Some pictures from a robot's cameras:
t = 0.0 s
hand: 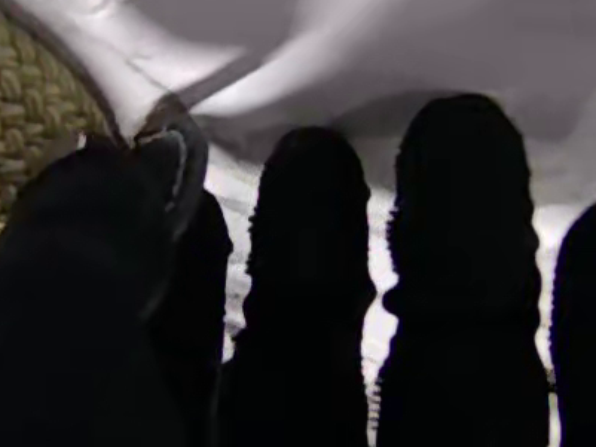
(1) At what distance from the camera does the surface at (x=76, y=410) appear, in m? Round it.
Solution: 0.07m.
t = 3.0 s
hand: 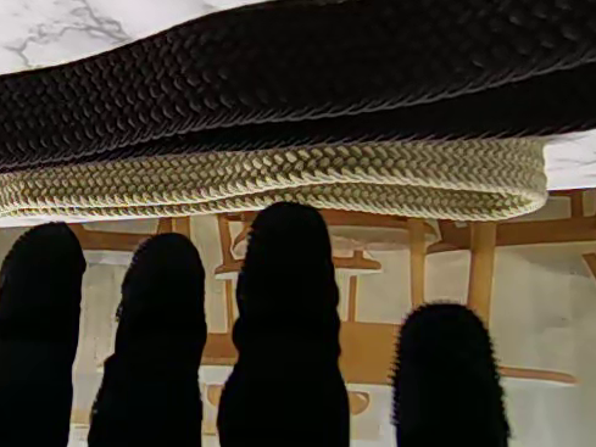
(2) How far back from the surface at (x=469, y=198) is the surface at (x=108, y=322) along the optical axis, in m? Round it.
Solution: That's about 0.33m.
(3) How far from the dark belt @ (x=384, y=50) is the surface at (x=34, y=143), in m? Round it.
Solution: Close to 0.11m.
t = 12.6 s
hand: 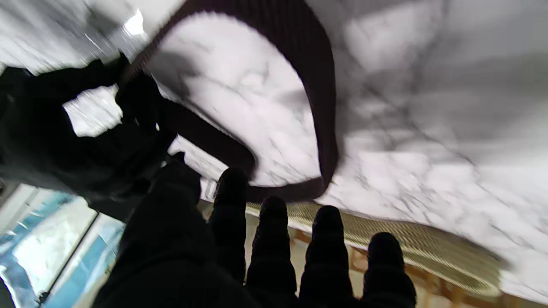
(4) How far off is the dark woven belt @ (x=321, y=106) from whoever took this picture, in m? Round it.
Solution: 0.15m or so.
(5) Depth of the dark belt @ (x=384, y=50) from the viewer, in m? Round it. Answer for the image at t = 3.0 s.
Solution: It's about 0.18m away.
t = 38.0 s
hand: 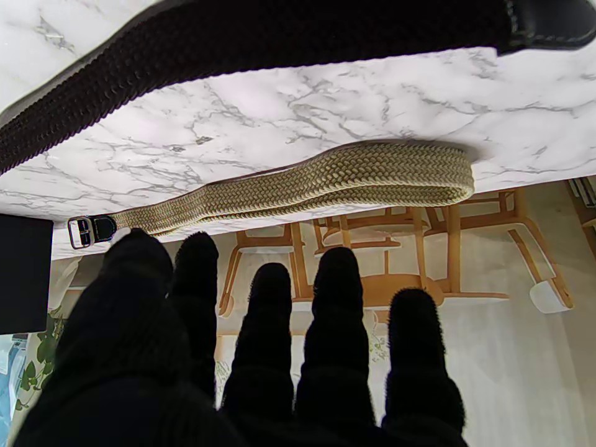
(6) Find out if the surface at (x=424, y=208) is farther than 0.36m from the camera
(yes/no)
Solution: yes
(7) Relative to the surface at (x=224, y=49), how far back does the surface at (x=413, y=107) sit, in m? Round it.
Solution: My estimate is 0.09m.
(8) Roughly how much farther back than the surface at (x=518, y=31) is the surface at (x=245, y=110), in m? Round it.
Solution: The surface at (x=245, y=110) sits 0.05m further back.
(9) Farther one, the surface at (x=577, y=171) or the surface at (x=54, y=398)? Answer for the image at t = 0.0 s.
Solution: The surface at (x=577, y=171) is the farther one.
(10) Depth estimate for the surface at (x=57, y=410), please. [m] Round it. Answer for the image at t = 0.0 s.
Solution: It's about 0.07m away.
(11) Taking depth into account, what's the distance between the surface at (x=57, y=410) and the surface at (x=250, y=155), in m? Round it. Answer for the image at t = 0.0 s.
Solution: 0.08m
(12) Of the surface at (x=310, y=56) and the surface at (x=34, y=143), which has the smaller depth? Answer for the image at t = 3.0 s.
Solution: The surface at (x=310, y=56), by the look of it.
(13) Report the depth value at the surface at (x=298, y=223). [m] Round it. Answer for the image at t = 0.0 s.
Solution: I'd estimate 0.11m.
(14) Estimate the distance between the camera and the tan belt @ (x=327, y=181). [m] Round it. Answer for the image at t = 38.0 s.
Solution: 0.27m.
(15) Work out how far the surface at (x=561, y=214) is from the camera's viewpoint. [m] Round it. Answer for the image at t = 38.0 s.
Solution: Its depth is about 0.62m.
